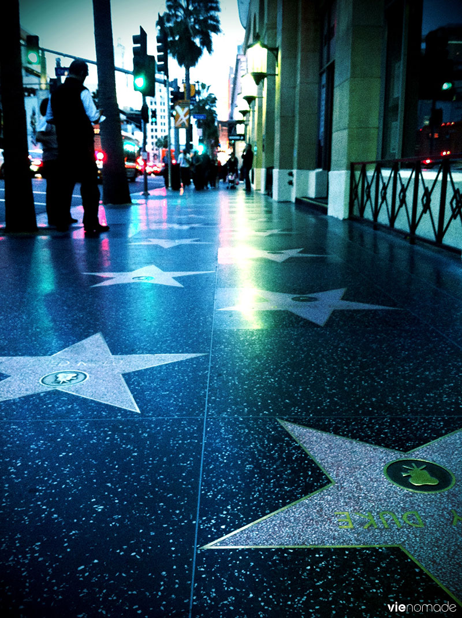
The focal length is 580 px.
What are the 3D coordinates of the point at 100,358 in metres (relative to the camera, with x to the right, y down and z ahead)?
(-0.69, 0.26, 3.05)

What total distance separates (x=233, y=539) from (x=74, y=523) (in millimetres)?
450

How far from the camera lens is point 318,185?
15.4m

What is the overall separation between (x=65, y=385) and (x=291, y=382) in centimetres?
105

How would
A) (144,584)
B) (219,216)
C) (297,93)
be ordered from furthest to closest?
(297,93), (219,216), (144,584)

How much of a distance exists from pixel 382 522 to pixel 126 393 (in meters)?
1.33

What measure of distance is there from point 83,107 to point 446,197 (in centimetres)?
500

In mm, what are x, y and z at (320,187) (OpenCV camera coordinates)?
(2382, -3253, 15430)

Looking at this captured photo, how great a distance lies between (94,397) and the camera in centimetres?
252

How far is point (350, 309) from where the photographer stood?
4.11 m

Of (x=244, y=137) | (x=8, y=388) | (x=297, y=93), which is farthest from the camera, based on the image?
(x=244, y=137)

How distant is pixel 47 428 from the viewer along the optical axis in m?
2.22

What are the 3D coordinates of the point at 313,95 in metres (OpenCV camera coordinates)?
(2.24, -5.82, 15.73)

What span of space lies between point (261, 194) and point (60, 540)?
22731mm

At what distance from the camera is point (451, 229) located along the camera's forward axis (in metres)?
6.59

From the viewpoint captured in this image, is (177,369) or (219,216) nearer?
(177,369)

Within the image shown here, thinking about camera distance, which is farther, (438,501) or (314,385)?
(314,385)

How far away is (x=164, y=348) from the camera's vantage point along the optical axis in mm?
3225

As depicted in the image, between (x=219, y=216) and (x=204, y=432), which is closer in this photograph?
(x=204, y=432)

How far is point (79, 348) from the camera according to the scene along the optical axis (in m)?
3.22

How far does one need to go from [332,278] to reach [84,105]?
485cm

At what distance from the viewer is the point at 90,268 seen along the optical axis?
579cm

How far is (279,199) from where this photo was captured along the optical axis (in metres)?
18.5
